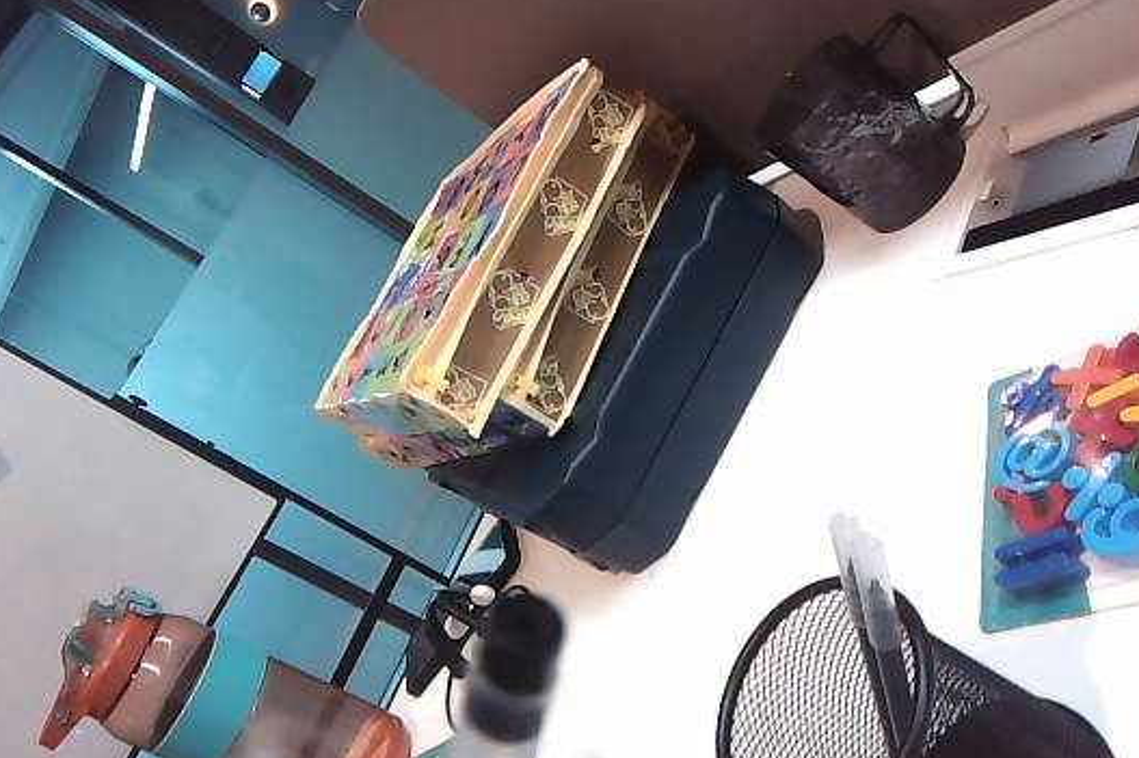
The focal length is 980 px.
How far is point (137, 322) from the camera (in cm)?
334.6
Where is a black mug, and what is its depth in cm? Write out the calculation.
Location: (846, 124)
Edges: (811, 53), (947, 189)
Size in pixels = sqrt((947 - 811)**2 + (189 - 53)**2) = 192 px
Physical size ~ 11.5 cm
Depth = focal length * physical size / size in pixels = 980 * 11.5 / 192 = 58.7 cm
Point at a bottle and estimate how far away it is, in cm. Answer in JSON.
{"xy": [189, 692], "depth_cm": 74.1}
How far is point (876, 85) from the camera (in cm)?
56.7
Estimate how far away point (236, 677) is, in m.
0.76
